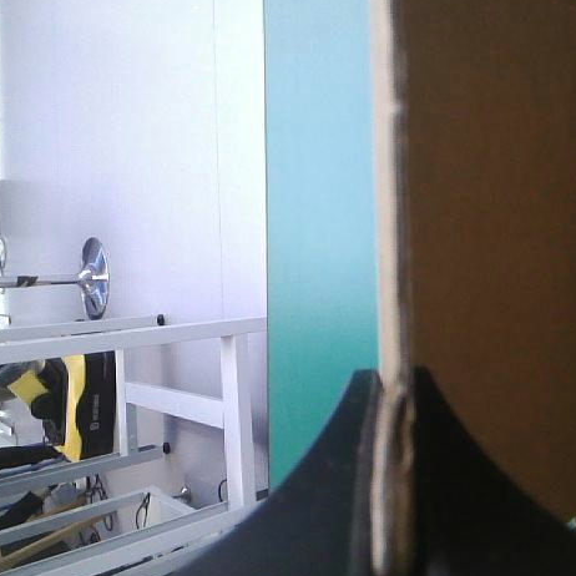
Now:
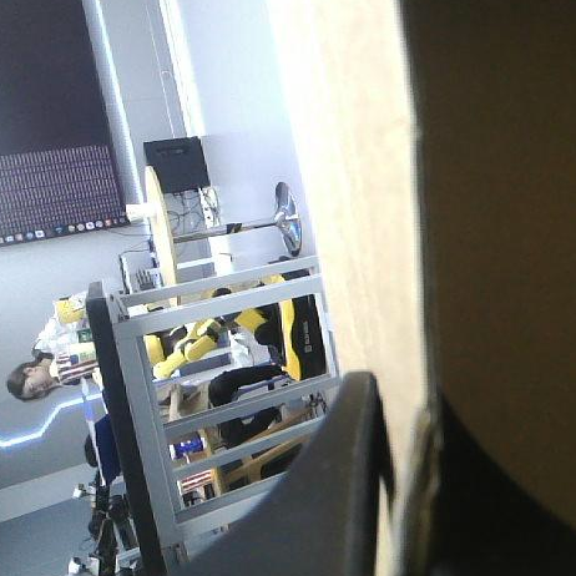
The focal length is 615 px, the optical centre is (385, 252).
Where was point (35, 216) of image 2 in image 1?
out of view
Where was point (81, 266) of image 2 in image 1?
out of view
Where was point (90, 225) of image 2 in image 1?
out of view
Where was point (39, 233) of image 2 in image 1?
out of view
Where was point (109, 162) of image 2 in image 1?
out of view
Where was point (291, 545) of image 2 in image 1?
on the gripper
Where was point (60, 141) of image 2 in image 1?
out of view
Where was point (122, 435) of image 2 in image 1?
out of view
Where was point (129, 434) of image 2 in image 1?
out of view
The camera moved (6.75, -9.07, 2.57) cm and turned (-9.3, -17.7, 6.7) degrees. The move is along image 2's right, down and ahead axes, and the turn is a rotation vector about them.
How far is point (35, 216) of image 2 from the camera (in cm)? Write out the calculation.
Same point in image 1: out of view, so can't triangulate
Depth ≈ 403.8 cm
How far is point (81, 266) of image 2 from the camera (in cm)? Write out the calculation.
Same point in image 1: out of view, so can't triangulate
Depth ≈ 421.8 cm
